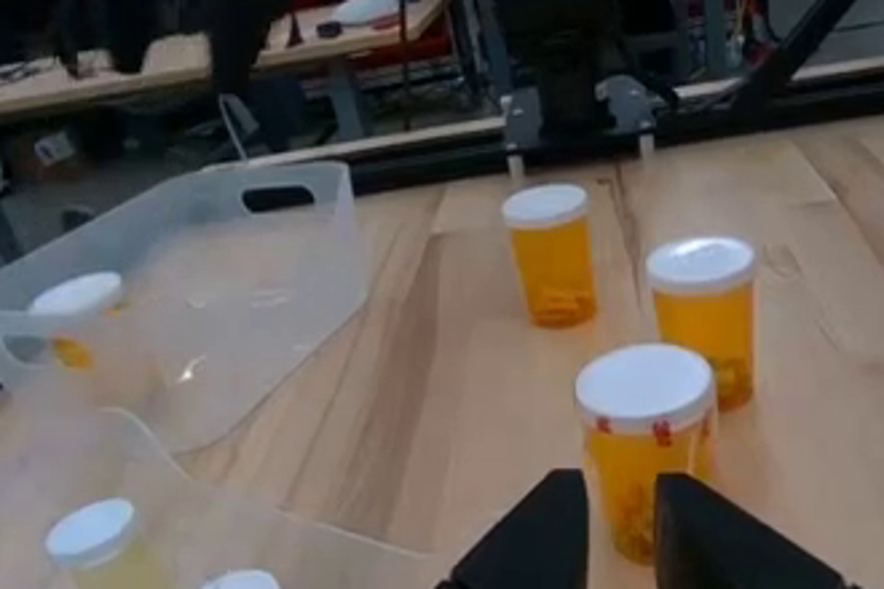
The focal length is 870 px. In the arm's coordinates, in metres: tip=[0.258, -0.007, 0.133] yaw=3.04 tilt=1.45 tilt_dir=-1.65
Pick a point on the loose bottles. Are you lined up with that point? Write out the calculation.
Loose bottles: at (644, 427)
Spot straight below the gripper: below the picture
Offset right in the picture ≈ 0.005 m
Offset up in the picture ≈ 0.148 m
Picture right, in the arm's axes = (cos(yaw), sin(yaw)) = (cos(3.04), sin(3.04)) = (-0.995, 0.101)
Picture up, in the arm's axes = (-sin(yaw), cos(yaw)) = (-0.101, -0.995)
Move = offset right × picture right + offset up × picture up = 0.005 × (-0.995, 0.101) + 0.148 × (-0.101, -0.995) = (-0.020, -0.147) m
New position = tip + move = (0.258, -0.007) + (-0.020, -0.147) = (0.238, -0.154) m
Distance to move = √((-0.020)² + (-0.147)²) = 0.148 m
Lined up (within 0.02 m)? 0.148 ≥ 0.02, so no
